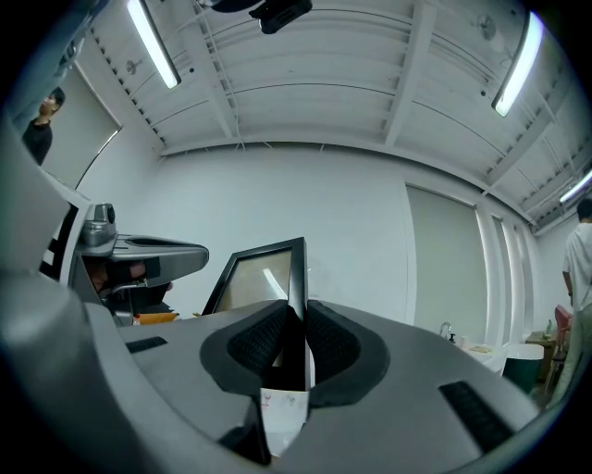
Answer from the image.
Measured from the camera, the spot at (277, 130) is 1544 mm away.
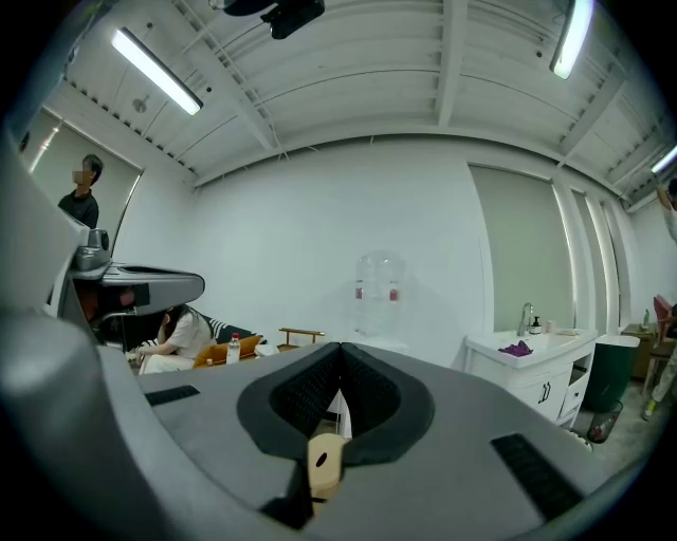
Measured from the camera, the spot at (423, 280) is 1092 mm away.
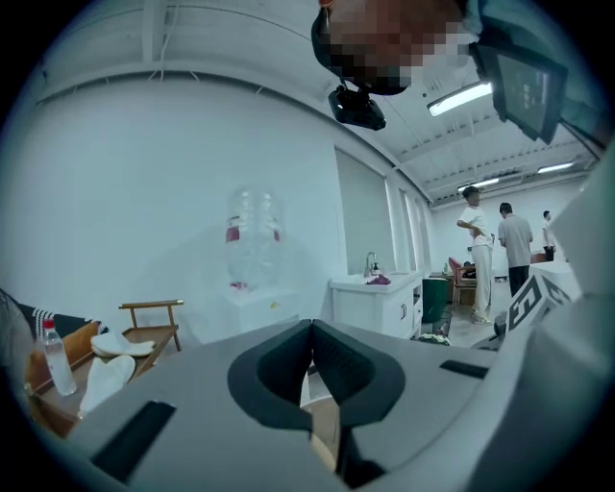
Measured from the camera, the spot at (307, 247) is 1135 mm away.
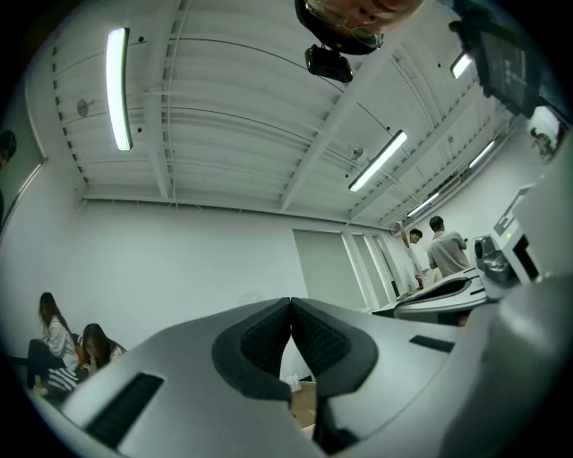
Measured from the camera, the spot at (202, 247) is 1697 mm away.
